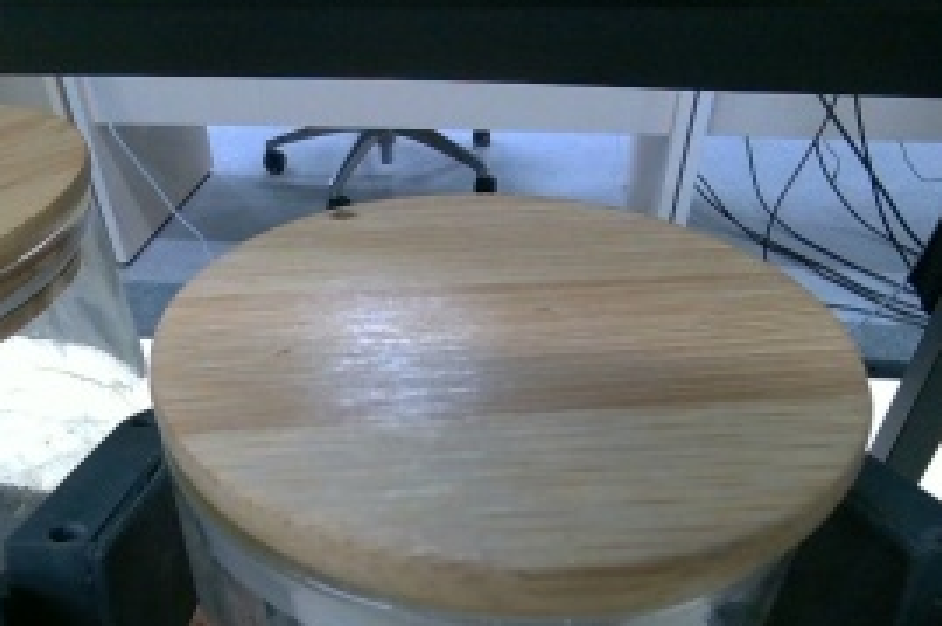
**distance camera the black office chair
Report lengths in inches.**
81.8

